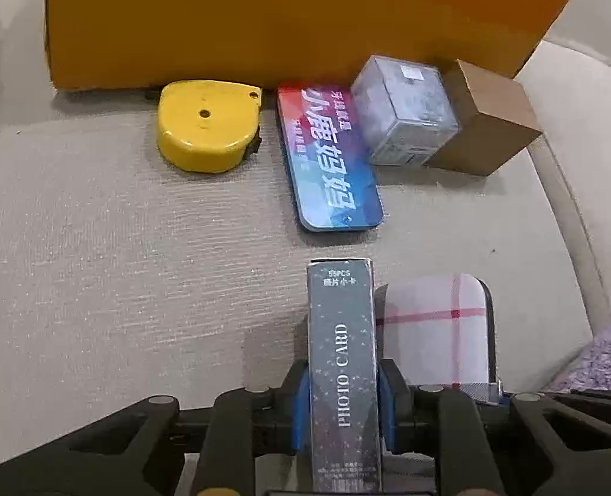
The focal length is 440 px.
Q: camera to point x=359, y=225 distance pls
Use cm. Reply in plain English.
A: Point x=359, y=225 lies at roughly 21.8 centimetres from the camera.
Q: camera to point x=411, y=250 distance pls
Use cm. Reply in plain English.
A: Point x=411, y=250 lies at roughly 24.0 centimetres from the camera.
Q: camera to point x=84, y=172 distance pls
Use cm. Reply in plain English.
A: Point x=84, y=172 lies at roughly 19.9 centimetres from the camera.
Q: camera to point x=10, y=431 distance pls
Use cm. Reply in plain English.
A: Point x=10, y=431 lies at roughly 13.9 centimetres from the camera.
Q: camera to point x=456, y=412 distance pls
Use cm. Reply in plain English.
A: Point x=456, y=412 lies at roughly 8.4 centimetres from the camera.
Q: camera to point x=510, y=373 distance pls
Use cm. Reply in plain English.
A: Point x=510, y=373 lies at roughly 22.4 centimetres from the camera.
